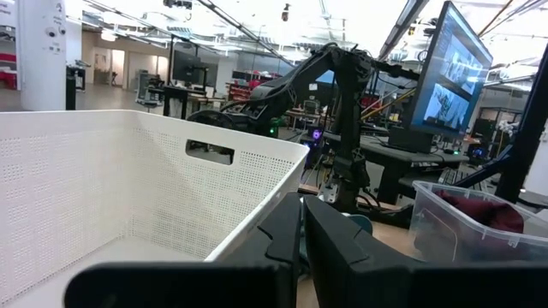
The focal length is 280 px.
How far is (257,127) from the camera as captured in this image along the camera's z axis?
525mm

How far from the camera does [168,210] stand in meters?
0.44

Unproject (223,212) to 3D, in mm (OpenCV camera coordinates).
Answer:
(-80, 84, 417)

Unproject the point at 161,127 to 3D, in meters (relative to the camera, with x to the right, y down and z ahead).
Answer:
(-0.184, -0.048, 0.443)

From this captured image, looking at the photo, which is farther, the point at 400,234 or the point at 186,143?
the point at 400,234

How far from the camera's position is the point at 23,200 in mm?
292

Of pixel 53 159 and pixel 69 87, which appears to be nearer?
pixel 53 159

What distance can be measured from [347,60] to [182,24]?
5.23 meters

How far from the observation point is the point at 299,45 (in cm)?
503.5

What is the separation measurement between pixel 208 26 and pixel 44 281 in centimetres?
541.2

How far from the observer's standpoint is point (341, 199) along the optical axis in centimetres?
71.8

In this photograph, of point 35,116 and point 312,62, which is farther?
point 312,62

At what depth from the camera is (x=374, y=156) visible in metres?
1.10

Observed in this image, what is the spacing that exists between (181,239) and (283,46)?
201.14 inches

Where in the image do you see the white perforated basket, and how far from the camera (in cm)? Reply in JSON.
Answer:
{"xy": [128, 188], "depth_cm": 44.0}

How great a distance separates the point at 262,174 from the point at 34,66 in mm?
4407

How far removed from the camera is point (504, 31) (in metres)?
3.94

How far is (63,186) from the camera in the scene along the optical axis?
332 millimetres
